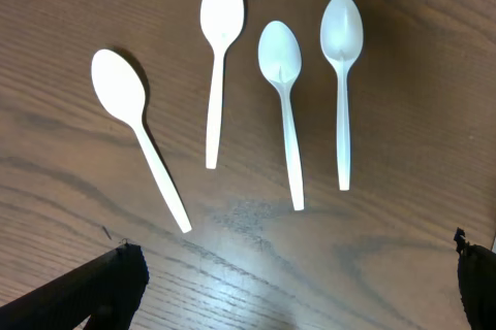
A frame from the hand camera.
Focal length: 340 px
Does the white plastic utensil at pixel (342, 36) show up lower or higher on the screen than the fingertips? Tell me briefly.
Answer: In the shot, the white plastic utensil at pixel (342, 36) appears higher than the fingertips.
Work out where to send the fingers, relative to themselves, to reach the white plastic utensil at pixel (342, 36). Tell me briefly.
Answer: I'd say 1.5 inches to the right, 1.1 inches up and 9.2 inches forward.
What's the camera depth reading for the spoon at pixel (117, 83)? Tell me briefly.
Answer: Approximately 11.1 inches.
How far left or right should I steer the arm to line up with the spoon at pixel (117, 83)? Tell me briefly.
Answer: From here, 6.0 inches to the left.
